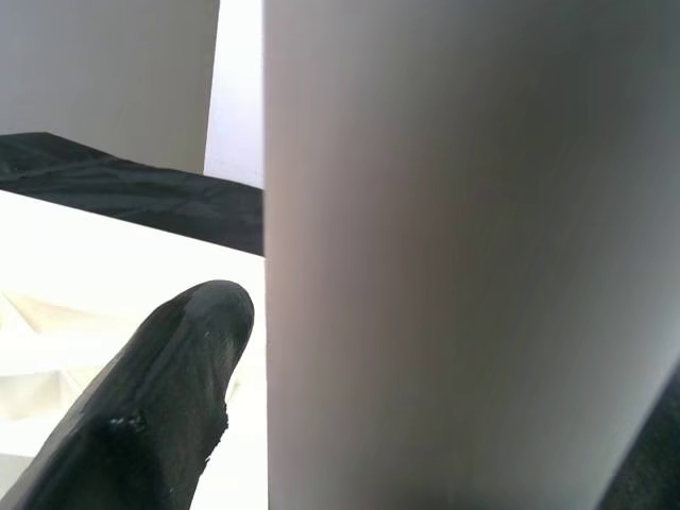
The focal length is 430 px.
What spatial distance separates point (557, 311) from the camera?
0.04 metres

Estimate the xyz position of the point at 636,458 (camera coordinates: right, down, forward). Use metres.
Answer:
(0.041, 0.029, 0.059)

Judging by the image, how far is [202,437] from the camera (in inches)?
2.49

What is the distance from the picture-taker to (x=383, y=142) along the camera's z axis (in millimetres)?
38

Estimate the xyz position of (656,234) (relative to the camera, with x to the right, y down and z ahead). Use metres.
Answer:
(0.029, -0.002, 0.039)

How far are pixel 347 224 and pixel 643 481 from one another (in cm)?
5.8

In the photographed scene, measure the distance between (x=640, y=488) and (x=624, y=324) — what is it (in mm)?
32

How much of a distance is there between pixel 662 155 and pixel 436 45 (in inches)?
0.82

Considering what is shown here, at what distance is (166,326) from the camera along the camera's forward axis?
0.07 meters

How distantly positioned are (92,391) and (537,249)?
0.207 feet

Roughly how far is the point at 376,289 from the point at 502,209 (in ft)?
0.05

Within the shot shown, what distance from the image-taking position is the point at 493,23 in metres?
0.03

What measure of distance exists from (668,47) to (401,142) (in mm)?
21

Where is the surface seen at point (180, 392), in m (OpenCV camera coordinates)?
(-0.024, 0.021, 0.062)

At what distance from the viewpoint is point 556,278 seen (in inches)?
1.68

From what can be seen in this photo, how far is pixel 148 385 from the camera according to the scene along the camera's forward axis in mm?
59

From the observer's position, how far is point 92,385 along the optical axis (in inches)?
2.58

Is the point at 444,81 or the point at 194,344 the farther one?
the point at 194,344

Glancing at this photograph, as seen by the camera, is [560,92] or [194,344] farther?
[194,344]

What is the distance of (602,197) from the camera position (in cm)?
3.8

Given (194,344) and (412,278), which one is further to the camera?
(194,344)
